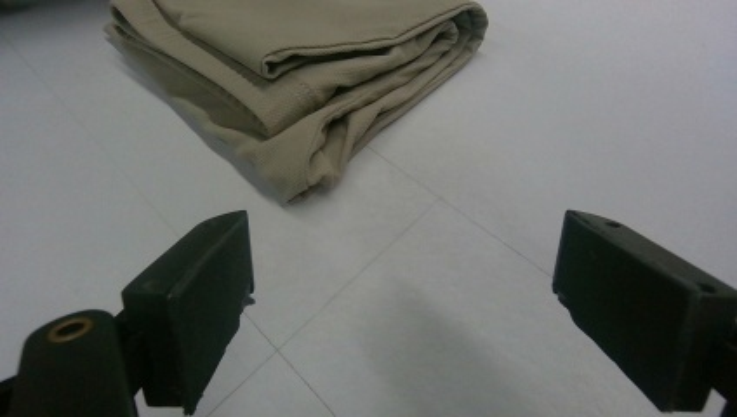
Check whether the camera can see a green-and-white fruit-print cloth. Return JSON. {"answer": false}
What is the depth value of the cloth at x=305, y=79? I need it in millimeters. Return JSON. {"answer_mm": 165}
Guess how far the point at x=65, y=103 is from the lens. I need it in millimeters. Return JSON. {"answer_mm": 205}
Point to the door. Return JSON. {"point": null}
